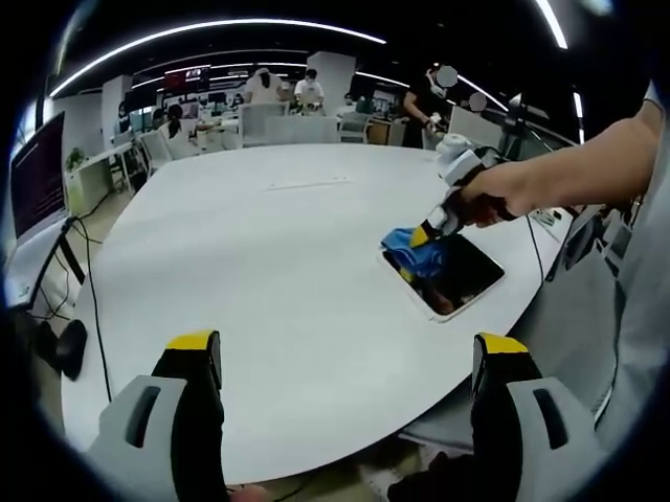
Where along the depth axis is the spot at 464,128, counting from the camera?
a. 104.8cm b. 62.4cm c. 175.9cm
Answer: a.
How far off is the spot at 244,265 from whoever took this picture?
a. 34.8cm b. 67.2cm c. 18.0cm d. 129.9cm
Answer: a.
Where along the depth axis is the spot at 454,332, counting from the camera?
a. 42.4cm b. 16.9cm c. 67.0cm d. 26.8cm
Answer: d.
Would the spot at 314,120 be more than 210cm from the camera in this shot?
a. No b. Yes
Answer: a.
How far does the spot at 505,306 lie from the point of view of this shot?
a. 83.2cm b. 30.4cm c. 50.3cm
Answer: b.
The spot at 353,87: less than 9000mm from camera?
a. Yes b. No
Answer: a.
